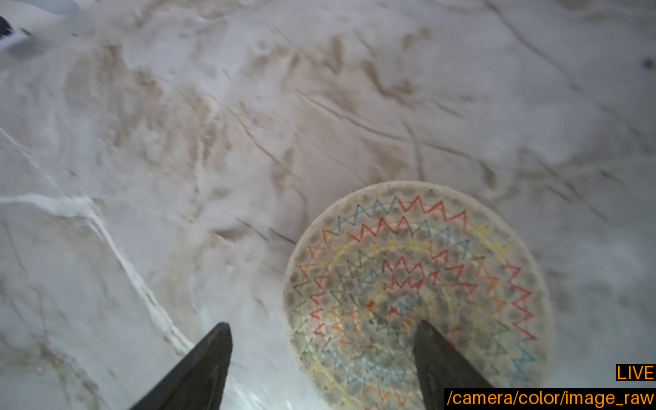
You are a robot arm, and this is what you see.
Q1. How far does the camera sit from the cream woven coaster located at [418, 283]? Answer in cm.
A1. 9.8 cm

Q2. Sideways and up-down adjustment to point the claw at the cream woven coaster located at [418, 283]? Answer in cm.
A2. 4.2 cm right; 1.5 cm up

